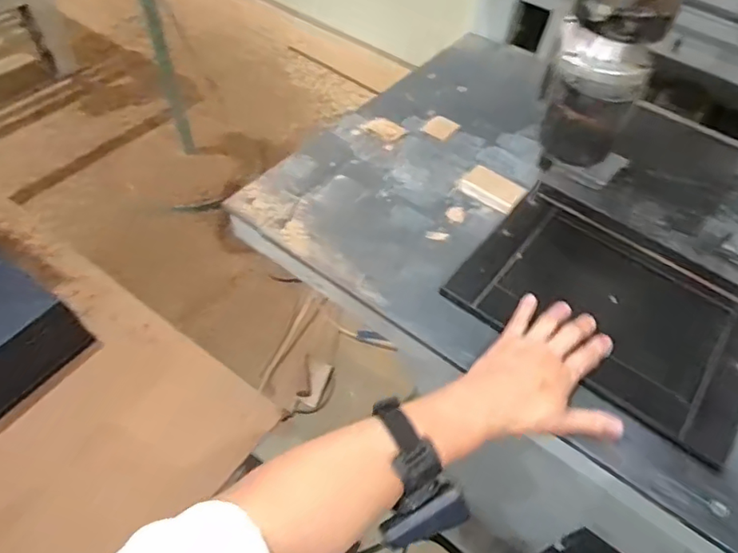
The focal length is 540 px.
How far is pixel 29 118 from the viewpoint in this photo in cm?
181.8

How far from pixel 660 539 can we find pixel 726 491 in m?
0.151

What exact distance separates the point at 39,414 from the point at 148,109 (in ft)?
4.572

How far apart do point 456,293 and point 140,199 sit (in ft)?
5.216

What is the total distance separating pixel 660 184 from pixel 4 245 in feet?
3.009

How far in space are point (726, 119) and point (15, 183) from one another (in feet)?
5.957

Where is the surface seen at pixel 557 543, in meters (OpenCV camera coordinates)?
(0.248, 0.350, 0.699)

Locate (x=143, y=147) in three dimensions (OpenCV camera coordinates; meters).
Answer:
(-0.763, -0.438, 1.821)

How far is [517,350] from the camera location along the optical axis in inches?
18.90

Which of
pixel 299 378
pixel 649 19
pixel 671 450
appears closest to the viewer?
pixel 649 19

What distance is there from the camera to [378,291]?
54.6 cm

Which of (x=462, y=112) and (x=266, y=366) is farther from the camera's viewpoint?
(x=266, y=366)

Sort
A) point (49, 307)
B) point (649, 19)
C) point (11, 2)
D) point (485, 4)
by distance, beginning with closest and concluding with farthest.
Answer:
1. point (649, 19)
2. point (49, 307)
3. point (485, 4)
4. point (11, 2)

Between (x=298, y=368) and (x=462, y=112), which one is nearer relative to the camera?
(x=462, y=112)

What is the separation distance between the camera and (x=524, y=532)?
733 mm

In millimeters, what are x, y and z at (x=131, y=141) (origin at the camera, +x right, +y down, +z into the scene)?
(-798, -454, 1809)

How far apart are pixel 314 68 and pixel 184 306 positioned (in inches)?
43.54

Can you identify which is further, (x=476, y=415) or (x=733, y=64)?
(x=733, y=64)

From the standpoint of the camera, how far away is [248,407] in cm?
69.5

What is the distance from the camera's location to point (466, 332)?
0.515 metres

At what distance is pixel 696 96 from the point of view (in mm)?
918

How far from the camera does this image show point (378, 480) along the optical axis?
38.7 cm

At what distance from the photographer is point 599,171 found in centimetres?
64.9
